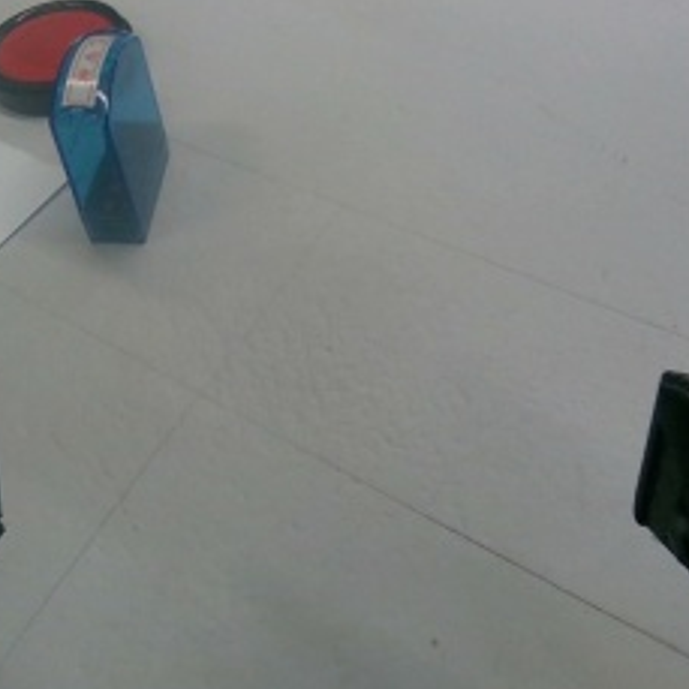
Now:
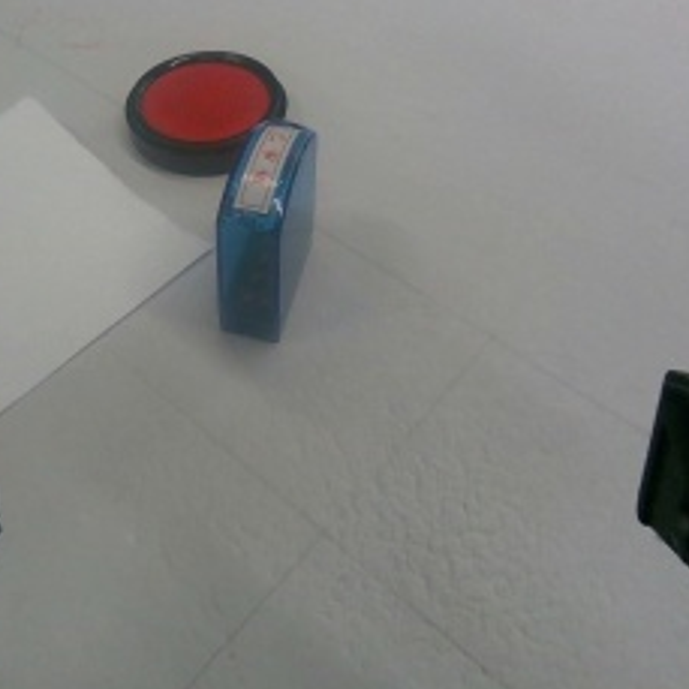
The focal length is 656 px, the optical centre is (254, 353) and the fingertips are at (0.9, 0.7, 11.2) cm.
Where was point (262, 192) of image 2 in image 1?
[85, 89]
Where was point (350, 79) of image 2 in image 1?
[194, 8]
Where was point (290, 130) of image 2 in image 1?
[111, 36]
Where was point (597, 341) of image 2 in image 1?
[438, 191]
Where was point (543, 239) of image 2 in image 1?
[383, 115]
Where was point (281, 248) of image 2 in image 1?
[114, 138]
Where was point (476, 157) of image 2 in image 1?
[317, 56]
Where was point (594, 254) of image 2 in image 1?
[431, 119]
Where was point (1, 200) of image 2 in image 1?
out of view
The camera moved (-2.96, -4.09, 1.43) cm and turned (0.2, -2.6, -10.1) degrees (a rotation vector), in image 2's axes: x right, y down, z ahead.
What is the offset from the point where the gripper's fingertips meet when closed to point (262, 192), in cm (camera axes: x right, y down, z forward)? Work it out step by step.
Match in image 1: (85, 89)
Lens distortion: small
Corrected for the turn = (85, 89) rotated by (-0.2, 2.6, 10.1) degrees = (164, 71)
Parallax in y = 71 - 192 = -121 px
Pixels from centre = 71 - 353 = -282 px
Depth = (focal length * move down - pixels from centre * move ahead) / parallax = (656 * (-4.09) - (-282) * 1.43) / (-121) = (-2683.04 - (-403.26)) / (-121) = -2279.78 / (-121) = 18.8 cm
Right of the camera = (x - centre x) * depth / focal length = (262 - 254) * 18.8 / 656 = 0.2 cm
Down from the camera = (y - centre y) * depth / focal length = (192 - 353) * 18.8 / 656 = -4.6 cm
From the fingertips = (right, down, depth) - fingertips = (0.2, -4.6, 18.8) - (0.9, 0.7, 11.2) = (-0.7, -5.3, 7.6) cm
Between the fingers? no
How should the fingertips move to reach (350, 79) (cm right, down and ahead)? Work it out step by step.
Match in image 1: (194, 8)
Lens distortion: small
Corrected for the turn = (194, 8) rotated by (-0.2, 2.6, 10.1) degrees = (285, 9)
Parallax in y = 9 - 79 = -70 px
Pixels from centre = 9 - 353 = -344 px
Depth = (focal length * move down - pixels from centre * move ahead) / parallax = (656 * (-4.09) - (-344) * 1.43) / (-70) = (-2683.04 - (-491.92)) / (-70) = -2191.12 / (-70) = 31.3 cm
Right of the camera = (x - centre x) * depth / focal length = (350 - 254) * 31.3 / 656 = 4.6 cm
Down from the camera = (y - centre y) * depth / focal length = (79 - 353) * 31.3 / 656 = -13.1 cm
From the fingertips = (right, down, depth) - fingertips = (4.6, -13.1, 31.3) - (0.9, 0.7, 11.2) = (3.7, -13.8, 20.1) cm
Between the fingers? no
